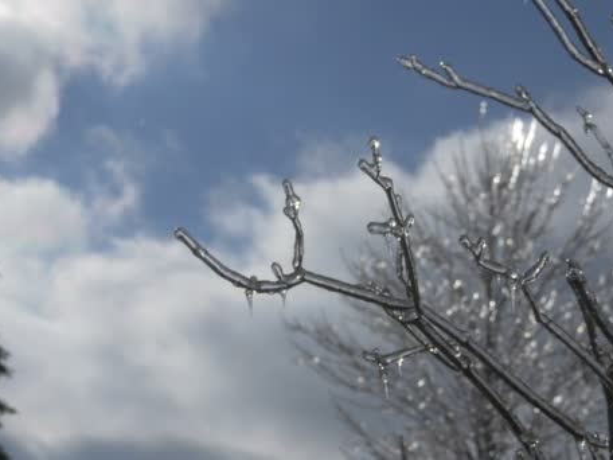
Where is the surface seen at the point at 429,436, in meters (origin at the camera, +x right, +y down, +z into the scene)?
(1.46, 2.45, 12.19)

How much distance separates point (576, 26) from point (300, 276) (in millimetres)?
1193

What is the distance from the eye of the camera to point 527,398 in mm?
2768

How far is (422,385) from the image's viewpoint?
12.3 meters

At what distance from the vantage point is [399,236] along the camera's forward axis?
2.50 m

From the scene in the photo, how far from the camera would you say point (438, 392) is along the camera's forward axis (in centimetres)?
1218

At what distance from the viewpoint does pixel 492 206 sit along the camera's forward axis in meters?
13.3

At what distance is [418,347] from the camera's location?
2.91m

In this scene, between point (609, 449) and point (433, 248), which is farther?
point (433, 248)

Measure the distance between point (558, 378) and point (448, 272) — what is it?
1870mm

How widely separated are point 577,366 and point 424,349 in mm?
9961

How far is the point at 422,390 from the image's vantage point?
12.3m

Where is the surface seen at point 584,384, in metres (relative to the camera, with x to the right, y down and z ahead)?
(3.35, 1.86, 12.43)

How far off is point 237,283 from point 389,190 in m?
0.44

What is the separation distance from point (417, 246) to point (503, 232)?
3.83ft

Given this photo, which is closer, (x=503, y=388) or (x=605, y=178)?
(x=605, y=178)

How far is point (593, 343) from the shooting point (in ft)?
9.74

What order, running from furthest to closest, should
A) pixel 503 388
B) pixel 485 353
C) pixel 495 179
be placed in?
pixel 495 179
pixel 503 388
pixel 485 353

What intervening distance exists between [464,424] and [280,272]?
975cm

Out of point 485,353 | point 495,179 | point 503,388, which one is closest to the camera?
point 485,353

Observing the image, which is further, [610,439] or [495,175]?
[495,175]

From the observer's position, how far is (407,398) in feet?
40.5

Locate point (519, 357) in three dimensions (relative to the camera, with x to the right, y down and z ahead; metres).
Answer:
(2.54, 1.51, 12.25)
